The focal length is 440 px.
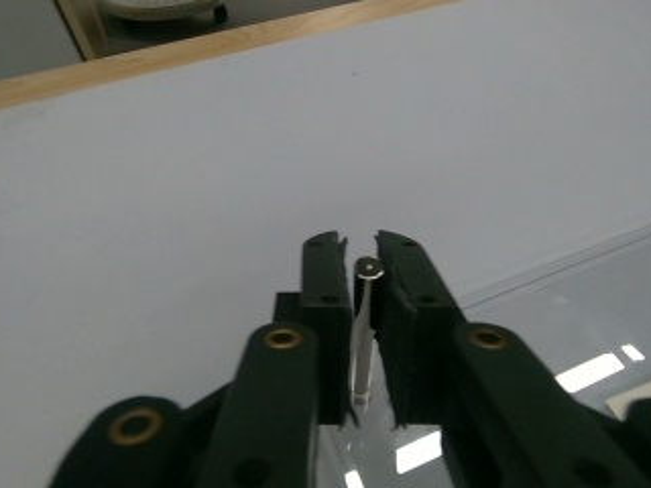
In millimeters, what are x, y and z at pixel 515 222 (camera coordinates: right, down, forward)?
(79, -9, 187)

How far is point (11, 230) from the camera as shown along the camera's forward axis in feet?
0.627

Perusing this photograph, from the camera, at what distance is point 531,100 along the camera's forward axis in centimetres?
24.0

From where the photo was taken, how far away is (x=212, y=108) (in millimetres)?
244

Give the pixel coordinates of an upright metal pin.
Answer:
(367, 326)

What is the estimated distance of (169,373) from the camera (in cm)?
14.8

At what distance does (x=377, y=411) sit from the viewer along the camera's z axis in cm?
13.2

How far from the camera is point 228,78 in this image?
26.4 cm

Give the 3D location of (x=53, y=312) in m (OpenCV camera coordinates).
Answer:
(-0.104, 0.026, 0.164)

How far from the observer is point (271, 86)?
257 mm

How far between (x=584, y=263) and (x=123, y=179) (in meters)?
0.205

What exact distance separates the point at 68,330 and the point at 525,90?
0.253 m

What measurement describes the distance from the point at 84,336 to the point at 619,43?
0.332 m

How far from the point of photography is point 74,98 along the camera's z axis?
0.838ft

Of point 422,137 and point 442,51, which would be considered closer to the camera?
point 422,137

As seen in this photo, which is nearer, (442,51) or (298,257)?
(298,257)

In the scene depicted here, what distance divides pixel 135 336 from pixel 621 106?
10.21 inches

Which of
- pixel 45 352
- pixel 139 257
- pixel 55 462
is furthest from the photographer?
pixel 139 257
